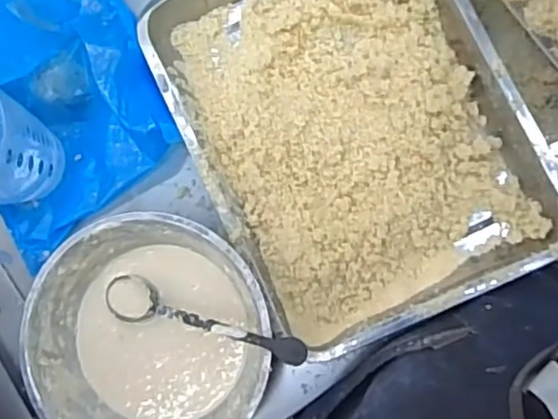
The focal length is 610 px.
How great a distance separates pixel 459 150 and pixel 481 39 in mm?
100

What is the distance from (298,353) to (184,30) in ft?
1.128

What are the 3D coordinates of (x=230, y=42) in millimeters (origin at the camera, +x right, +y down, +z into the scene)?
(-50, -169, 625)

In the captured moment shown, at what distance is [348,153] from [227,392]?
255 millimetres

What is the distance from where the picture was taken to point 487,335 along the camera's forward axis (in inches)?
17.71

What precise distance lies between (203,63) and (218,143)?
91 mm

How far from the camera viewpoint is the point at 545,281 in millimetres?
552

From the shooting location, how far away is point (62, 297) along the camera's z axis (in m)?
0.591

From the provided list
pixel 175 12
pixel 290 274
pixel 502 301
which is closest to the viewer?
pixel 502 301

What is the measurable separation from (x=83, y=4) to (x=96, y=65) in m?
0.069

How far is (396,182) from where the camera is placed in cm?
56.9

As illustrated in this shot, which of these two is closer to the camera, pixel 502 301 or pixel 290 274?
pixel 502 301

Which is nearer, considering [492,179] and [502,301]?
[502,301]

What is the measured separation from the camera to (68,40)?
1.964ft

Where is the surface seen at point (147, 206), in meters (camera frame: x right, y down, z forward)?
(-0.135, -0.003, 0.627)

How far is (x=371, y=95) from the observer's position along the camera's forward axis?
57.3 cm

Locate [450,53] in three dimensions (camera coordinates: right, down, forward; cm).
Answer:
(16.0, -14.6, 58.0)

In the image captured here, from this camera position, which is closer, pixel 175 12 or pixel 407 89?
pixel 407 89

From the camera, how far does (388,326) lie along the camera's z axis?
545mm

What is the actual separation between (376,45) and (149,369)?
38.7 cm

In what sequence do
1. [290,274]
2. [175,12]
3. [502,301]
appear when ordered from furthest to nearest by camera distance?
[175,12]
[290,274]
[502,301]

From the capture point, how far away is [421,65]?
22.40 inches

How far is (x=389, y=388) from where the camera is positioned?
1.452 feet
